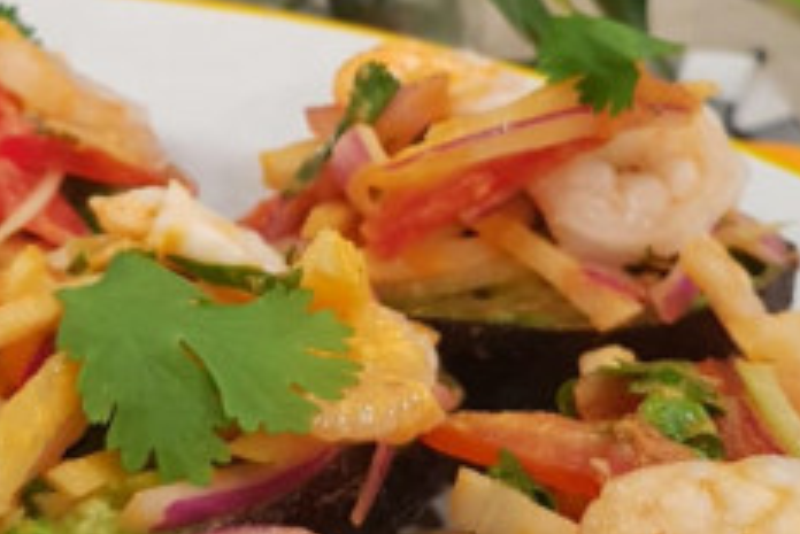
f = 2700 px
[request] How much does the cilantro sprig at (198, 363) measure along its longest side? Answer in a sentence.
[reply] A ruler laid along the cilantro sprig at (198, 363) would read about 0.05 m.
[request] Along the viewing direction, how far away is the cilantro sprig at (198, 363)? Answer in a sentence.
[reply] In camera coordinates, the cilantro sprig at (198, 363) has a depth of 0.41 m.
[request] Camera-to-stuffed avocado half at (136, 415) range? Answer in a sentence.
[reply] The distance from the camera to the stuffed avocado half at (136, 415) is 0.41 m.
